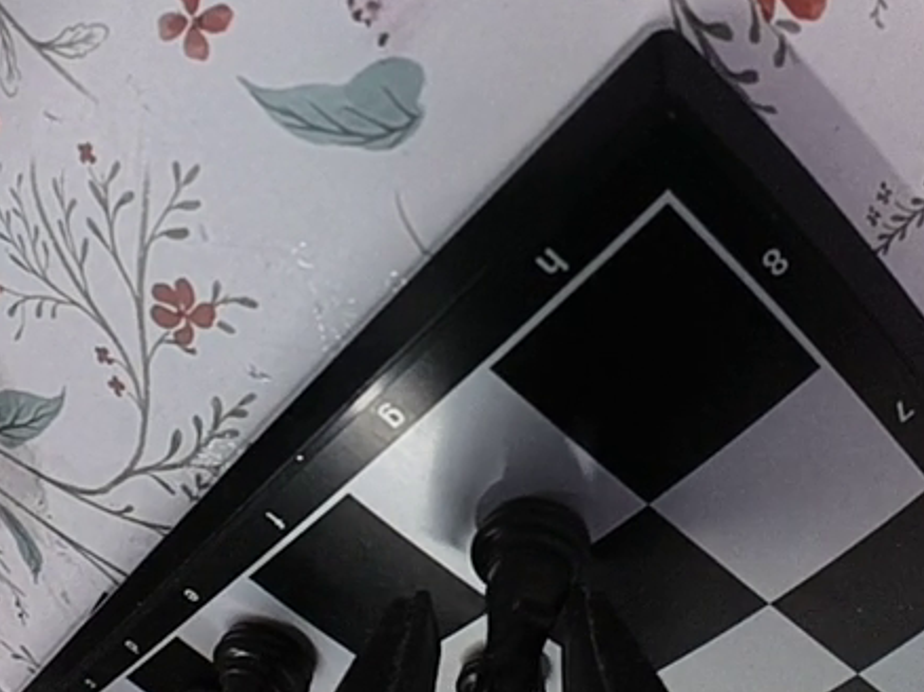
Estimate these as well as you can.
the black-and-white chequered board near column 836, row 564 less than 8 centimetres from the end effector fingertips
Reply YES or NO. YES
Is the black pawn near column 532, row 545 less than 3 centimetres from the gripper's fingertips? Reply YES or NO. YES
